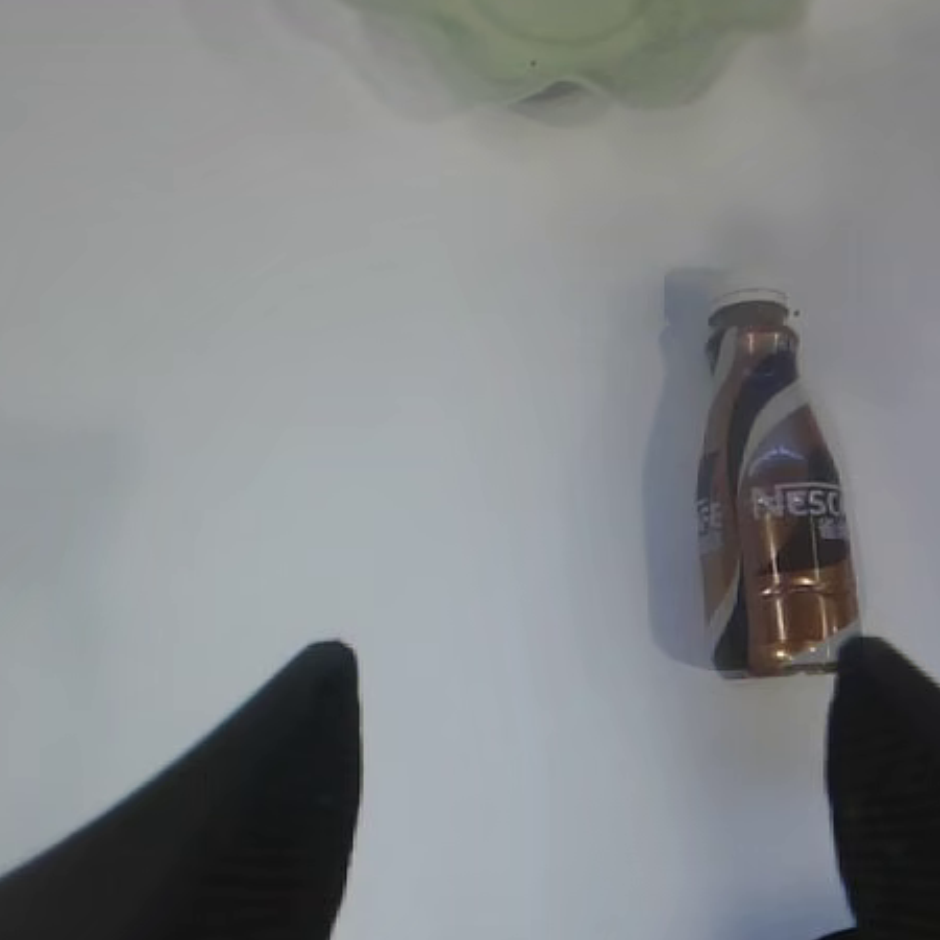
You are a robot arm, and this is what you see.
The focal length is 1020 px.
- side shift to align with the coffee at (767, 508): 67 mm to the right
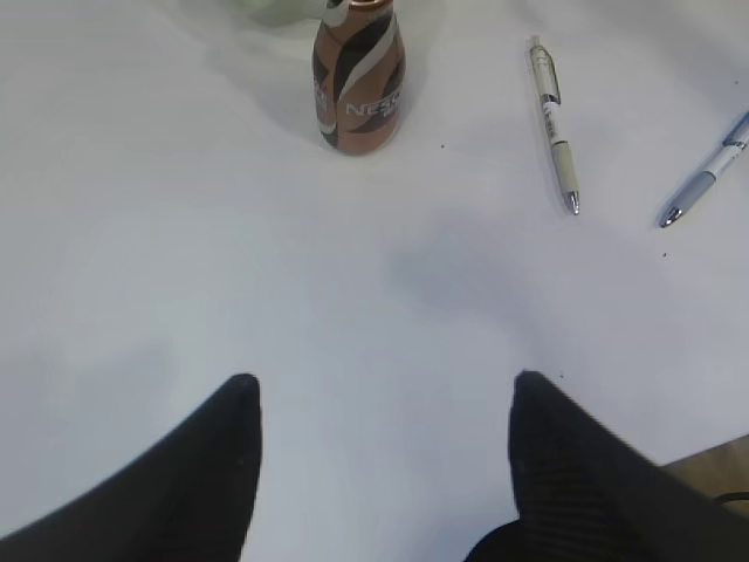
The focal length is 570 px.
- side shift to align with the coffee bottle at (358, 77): 13 mm to the left
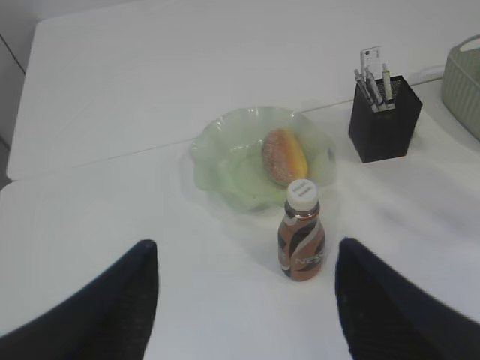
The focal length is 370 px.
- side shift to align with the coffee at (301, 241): 65 mm to the right
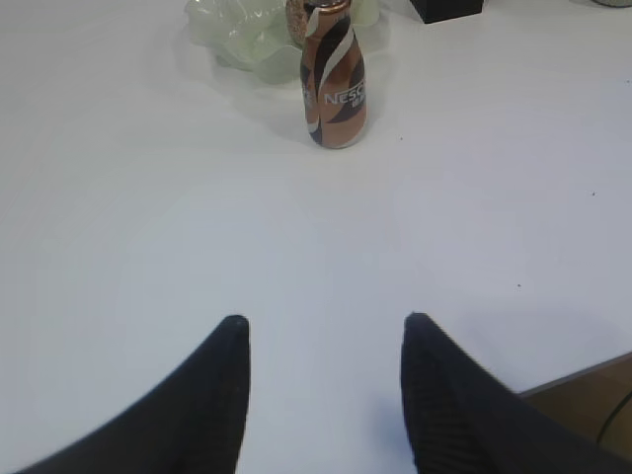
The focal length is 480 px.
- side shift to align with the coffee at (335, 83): 11 mm to the right
